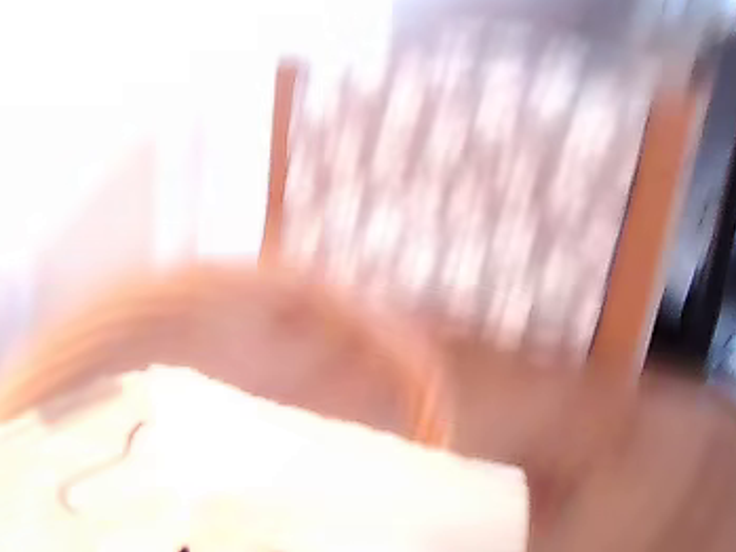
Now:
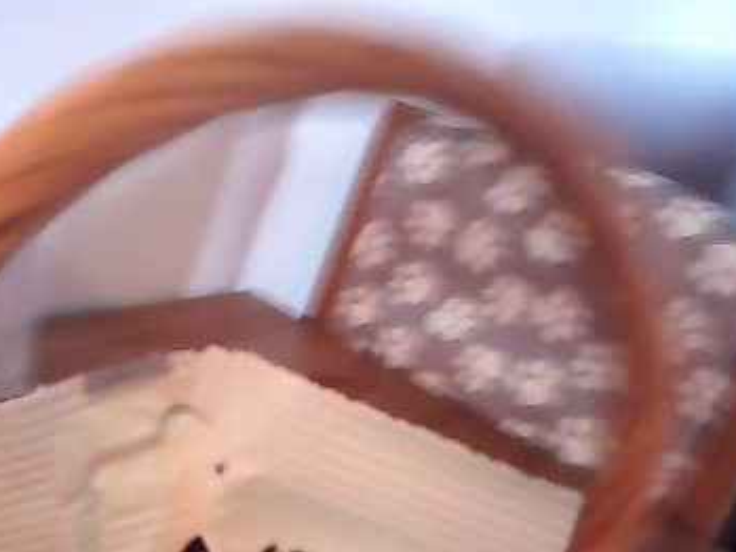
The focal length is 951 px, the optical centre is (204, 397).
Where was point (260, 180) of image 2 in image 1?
[189, 151]
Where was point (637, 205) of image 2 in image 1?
[510, 97]
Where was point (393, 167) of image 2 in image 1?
[300, 112]
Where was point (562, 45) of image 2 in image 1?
out of view
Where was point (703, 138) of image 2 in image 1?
out of view
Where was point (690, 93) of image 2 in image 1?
out of view
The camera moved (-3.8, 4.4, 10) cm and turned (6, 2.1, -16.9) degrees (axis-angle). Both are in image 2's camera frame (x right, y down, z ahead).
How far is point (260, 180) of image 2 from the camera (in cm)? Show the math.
Match in image 1: (189, 151)
Lens distortion: small
With the camera's turn undone = (189, 151) rotated by (-6, -2.1, 16.9) degrees = (212, 254)
Shift in y = 254 - 180 = 74 px
Pixels from centre = 254 - 397 = -143 px
Depth = (focal length * move down - pixels from centre * move ahead) / shift = (951 * 4.4 - (-143) * 10) / 74 = (4184.4 - (-1430)) / 74 = 5614.4 / 74 = 75.9 cm
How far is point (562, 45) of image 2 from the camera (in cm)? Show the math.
Match in image 1: out of view, so can't triangulate
Depth ≈ 93.9 cm
